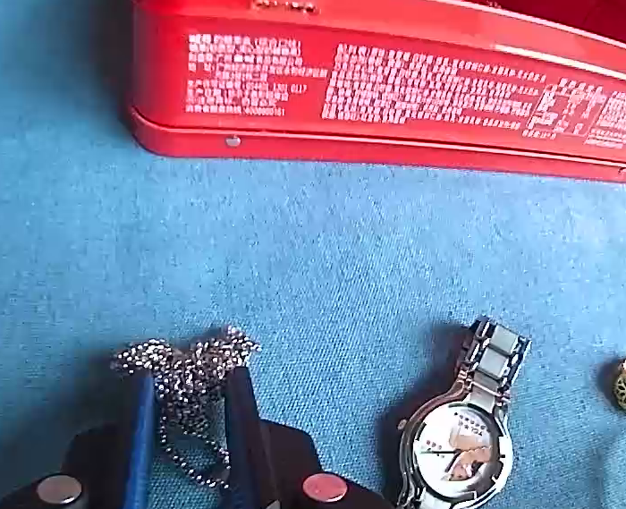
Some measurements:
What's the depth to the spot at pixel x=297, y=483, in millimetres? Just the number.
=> 83
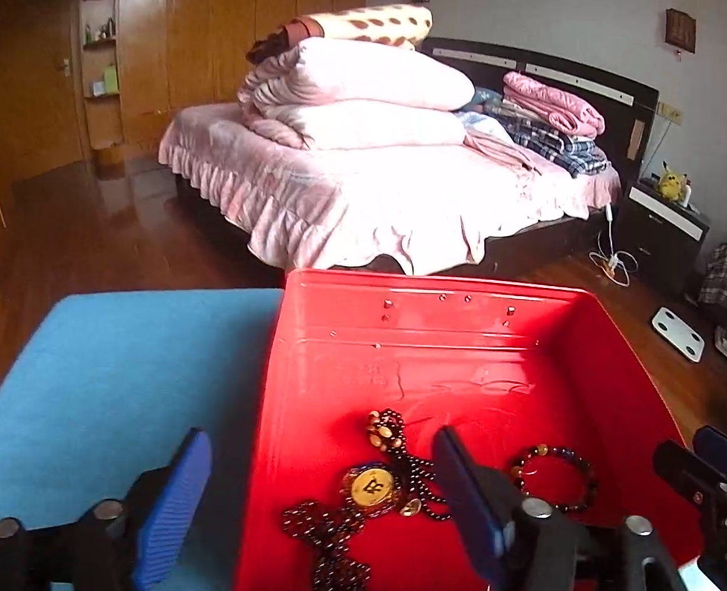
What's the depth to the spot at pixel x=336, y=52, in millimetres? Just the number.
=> 824
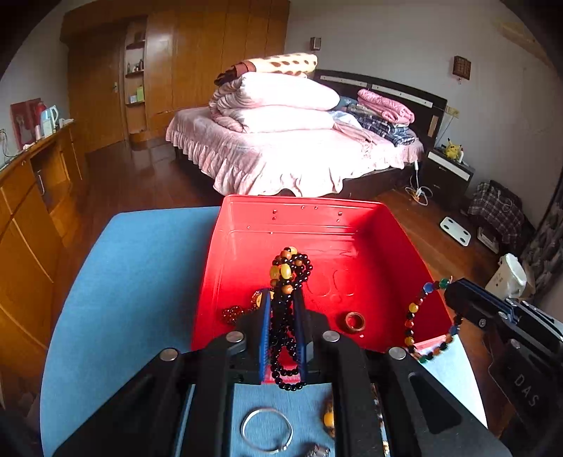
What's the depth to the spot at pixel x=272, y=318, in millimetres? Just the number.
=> 109
